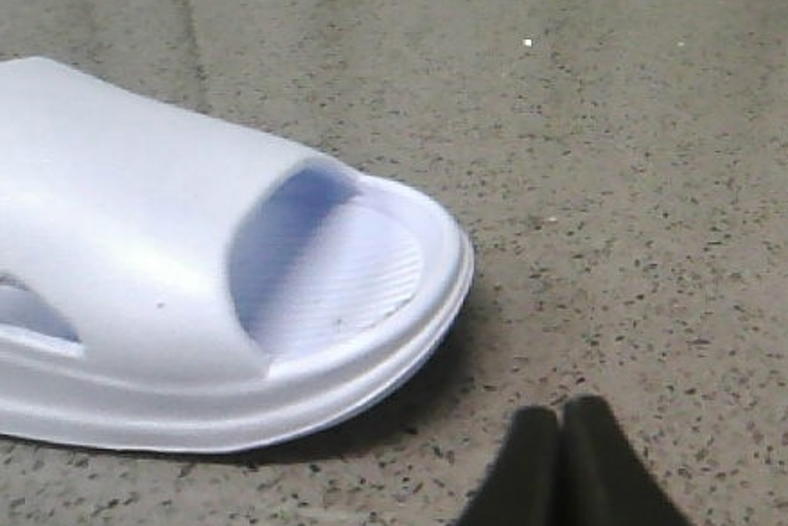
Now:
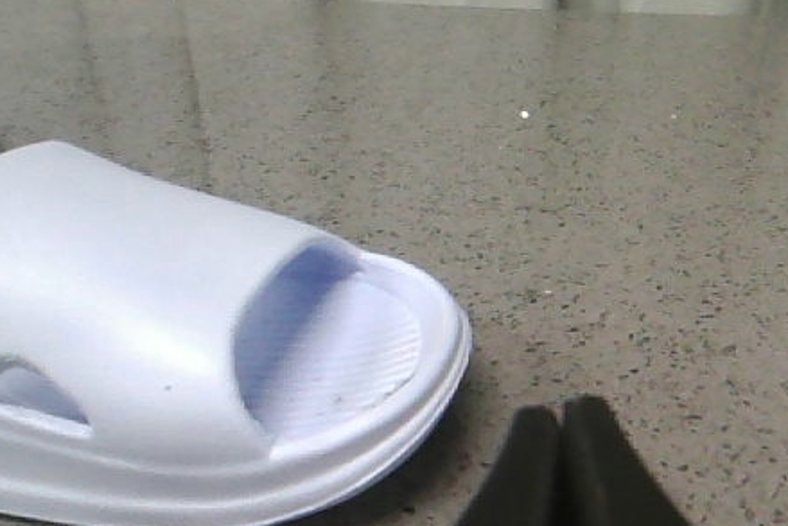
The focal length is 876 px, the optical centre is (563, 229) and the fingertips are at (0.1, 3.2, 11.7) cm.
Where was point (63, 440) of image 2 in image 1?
[55, 359]
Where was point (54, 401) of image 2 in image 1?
[45, 319]
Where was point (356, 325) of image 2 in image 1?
[355, 248]
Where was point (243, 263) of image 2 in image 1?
[237, 183]
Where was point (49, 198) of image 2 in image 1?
[34, 113]
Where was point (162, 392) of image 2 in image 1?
[155, 311]
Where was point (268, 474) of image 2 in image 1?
[266, 394]
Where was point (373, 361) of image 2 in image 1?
[373, 283]
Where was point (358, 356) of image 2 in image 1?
[357, 278]
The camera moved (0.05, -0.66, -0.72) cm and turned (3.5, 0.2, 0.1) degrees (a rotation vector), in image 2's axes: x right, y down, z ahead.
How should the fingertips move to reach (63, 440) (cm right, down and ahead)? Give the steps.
Same point in image 1: (55, 359)
Lens distortion: small
With the camera's turn undone = (55, 359) rotated by (-3.5, -0.2, -0.1) degrees = (46, 415)
Disparity in y = 415 - 440 = -25 px
Pixels from centre = 415 - 229 = 186 px
Depth = (focal length × move down - pixels from centre × move ahead) / disparity = (876 × (-0.66) - 186 × (-0.72)) / (-25) = (-578.16 - (-133.92)) / (-25) = -444.24 / (-25) = 17.8 cm
Right of the camera ≈ -10.0 cm
Down from the camera ≈ 4.2 cm
Offset = (right, down, depth) - fingertips = (-10.0, 4.2, 17.8) - (0.1, 3.2, 11.7) = (-10.1, 1.0, 6.1) cm
Between the fingers? no
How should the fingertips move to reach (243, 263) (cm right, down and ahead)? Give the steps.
Same point in image 1: (237, 183)
Lens distortion: small
With the camera's turn undone = (237, 183) rotated by (-3.5, -0.2, -0.1) degrees = (234, 237)
Disparity in y = 237 - 263 = -26 px
Pixels from centre = 237 - 229 = 8 px
Depth = (focal length × move down - pixels from centre × move ahead) / disparity = (876 × (-0.66) - 8 × (-0.72)) / (-26) = (-578.16 - (-5.76)) / (-26) = -572.4 / (-26) = 22.0 cm
Right of the camera = (x - centre x) × depth / focal length = (243 - 563) × 22.0 / 876 = -8.0 cm
Down from the camera = (y - centre y) × depth / focal length = (263 - 229) × 22.0 / 876 = 0.9 cm
Offset = (right, down, depth) - fingertips = (-8.0, 0.9, 22.0) - (0.1, 3.2, 11.7) = (-8.1, -2.3, 10.3) cm
Between the fingers? no
